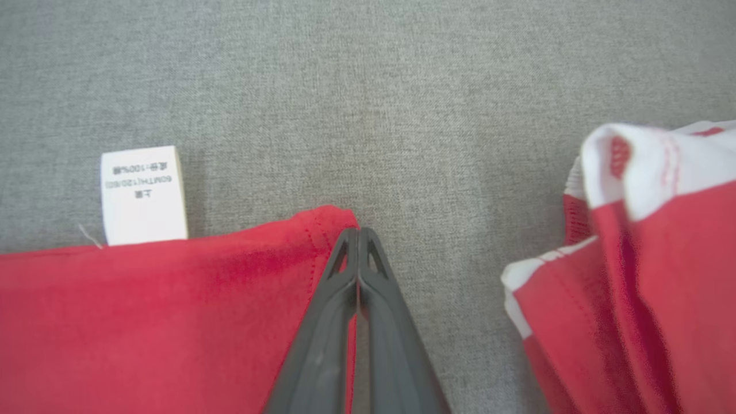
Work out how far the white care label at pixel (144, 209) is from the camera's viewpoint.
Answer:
0.101 m
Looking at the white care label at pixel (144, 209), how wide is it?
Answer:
0.030 m
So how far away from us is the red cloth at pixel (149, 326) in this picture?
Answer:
0.100 m
